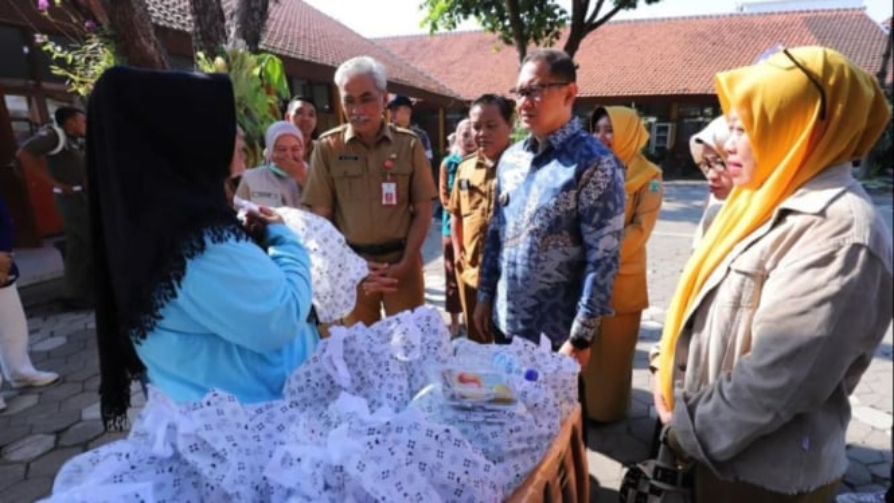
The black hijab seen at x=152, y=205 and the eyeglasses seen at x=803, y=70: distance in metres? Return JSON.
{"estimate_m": 1.42}
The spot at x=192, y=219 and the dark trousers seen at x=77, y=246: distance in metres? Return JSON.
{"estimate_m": 3.60}
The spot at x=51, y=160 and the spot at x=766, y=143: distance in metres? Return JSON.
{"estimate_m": 4.40}
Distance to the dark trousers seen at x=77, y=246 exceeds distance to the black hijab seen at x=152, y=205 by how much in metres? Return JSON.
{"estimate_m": 2.93}
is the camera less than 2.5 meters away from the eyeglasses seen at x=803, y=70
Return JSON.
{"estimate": true}
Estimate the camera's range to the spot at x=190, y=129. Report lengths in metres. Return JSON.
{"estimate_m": 1.27}
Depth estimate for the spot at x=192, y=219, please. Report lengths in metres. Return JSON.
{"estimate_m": 1.23}
